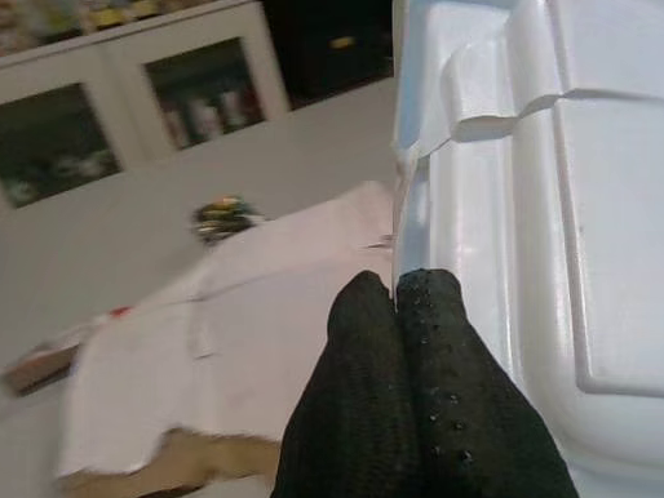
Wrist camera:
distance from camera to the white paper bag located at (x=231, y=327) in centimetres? 26.0
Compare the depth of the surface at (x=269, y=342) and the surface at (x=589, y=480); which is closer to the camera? surface at (x=589, y=480)
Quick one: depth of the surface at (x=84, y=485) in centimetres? 22.1
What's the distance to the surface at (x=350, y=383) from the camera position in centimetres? 6.4
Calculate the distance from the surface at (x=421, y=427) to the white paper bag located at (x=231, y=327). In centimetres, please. 21.0
